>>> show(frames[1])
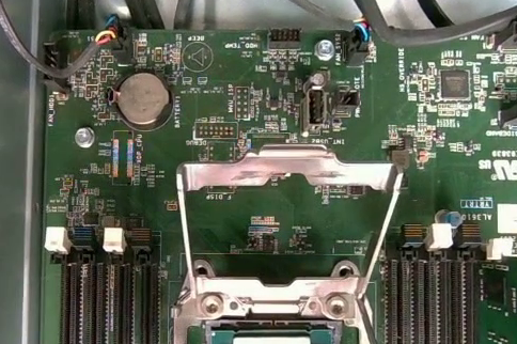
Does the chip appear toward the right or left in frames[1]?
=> right
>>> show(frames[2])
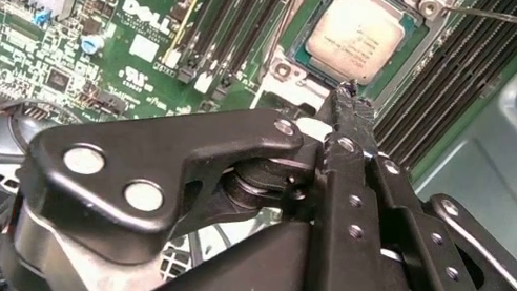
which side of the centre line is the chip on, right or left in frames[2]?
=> right
